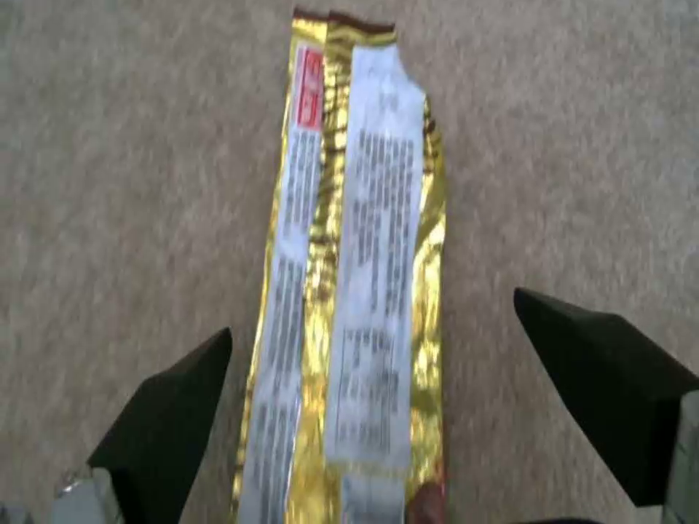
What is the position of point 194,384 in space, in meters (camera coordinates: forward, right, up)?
(0.095, -0.042, -0.026)

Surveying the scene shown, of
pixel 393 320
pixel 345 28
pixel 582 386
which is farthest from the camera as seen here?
pixel 345 28

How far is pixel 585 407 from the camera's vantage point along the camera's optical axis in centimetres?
9.3

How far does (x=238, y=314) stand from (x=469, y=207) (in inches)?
4.03

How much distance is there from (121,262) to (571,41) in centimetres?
22.7

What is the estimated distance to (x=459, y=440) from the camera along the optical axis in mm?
132

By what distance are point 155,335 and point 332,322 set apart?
0.200ft

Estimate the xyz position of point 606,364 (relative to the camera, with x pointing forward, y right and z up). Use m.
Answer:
(0.084, 0.061, -0.019)

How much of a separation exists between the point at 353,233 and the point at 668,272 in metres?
0.150

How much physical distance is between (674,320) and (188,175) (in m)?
0.211

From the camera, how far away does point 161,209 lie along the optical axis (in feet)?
0.431

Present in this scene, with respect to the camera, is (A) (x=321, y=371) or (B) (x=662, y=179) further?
(B) (x=662, y=179)

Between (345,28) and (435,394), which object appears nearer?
(435,394)

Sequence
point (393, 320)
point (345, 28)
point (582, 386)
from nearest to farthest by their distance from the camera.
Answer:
point (582, 386) → point (393, 320) → point (345, 28)

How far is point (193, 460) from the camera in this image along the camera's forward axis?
3.68 inches

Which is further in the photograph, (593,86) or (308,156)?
(593,86)

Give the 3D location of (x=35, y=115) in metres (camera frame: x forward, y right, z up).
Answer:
(0.135, -0.120, 0.041)

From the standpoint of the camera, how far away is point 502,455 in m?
0.133

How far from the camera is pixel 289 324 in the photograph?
0.116 metres

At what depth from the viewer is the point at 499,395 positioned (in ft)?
0.455

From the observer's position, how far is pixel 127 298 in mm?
122

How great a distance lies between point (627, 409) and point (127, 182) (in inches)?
6.36

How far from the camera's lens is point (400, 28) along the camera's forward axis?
176 millimetres
